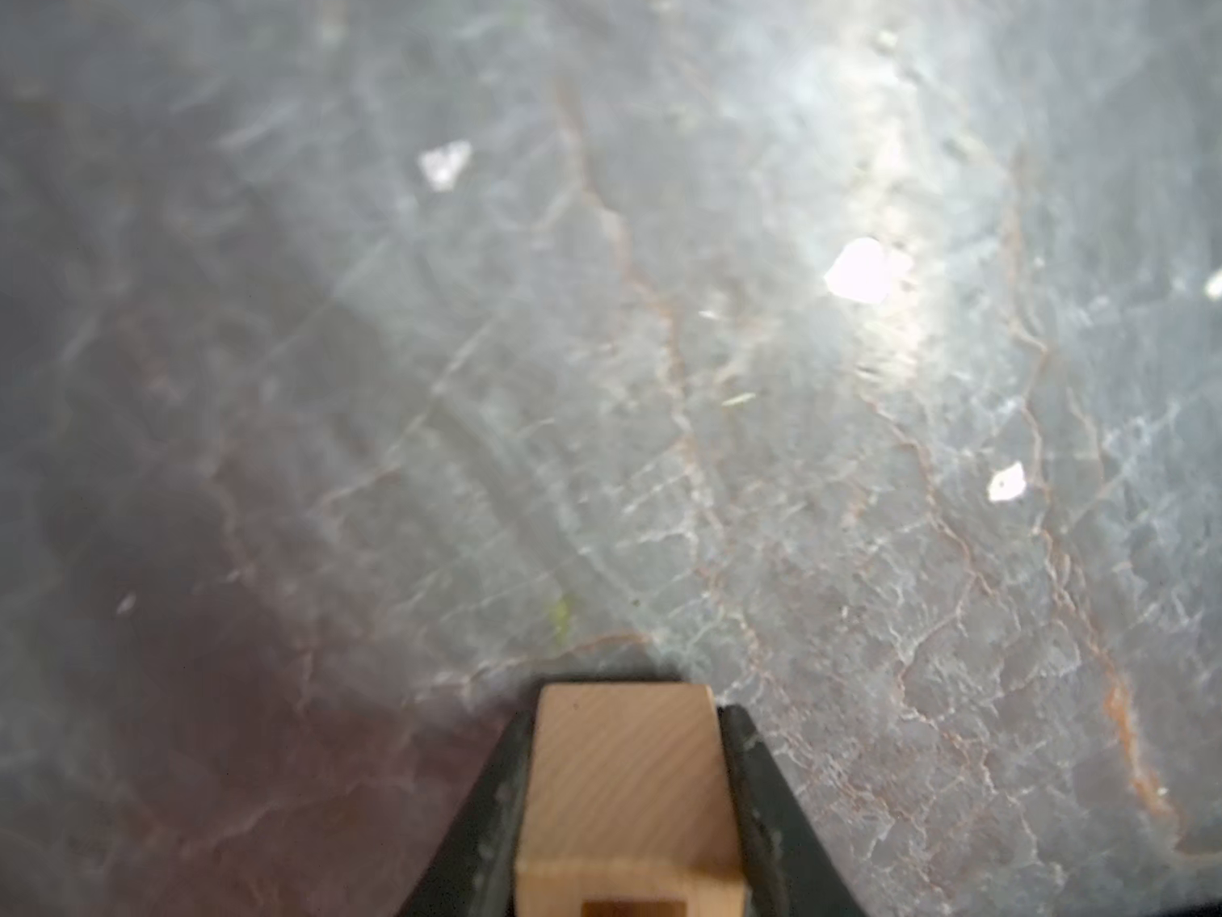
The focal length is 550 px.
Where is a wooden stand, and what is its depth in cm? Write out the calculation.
Location: (630, 847)
Opposite edges: (527, 800), (731, 800)
Size in the image = 731 - 527 = 204 px
True size ≈ 2.9 cm
Depth = focal length * true size / size in the image = 550 * 2.9 / 204 = 7.8 cm
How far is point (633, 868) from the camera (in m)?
0.070
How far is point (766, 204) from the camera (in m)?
0.076
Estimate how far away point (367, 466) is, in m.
0.082
